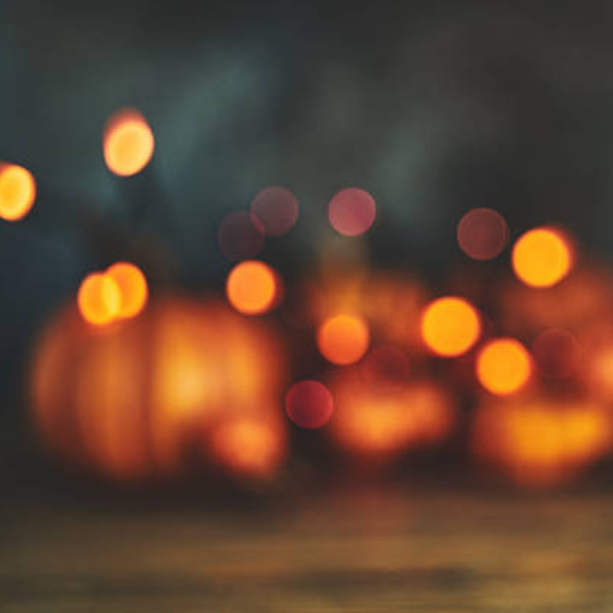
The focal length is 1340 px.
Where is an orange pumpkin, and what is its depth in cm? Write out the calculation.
Pixel: (154, 386)
Edge pixels: (33, 404), (283, 368)
Apparent span = sqrt((283 - 33)**2 + (404 - 368)**2) = 253 px
True span ~ 24.0 cm
Distance = focal length * true span / apparent span = 1340 * 24.0 / 253 = 127.1 cm
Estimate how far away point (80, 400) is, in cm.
126.2
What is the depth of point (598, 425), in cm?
135.0
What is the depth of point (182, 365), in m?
1.27
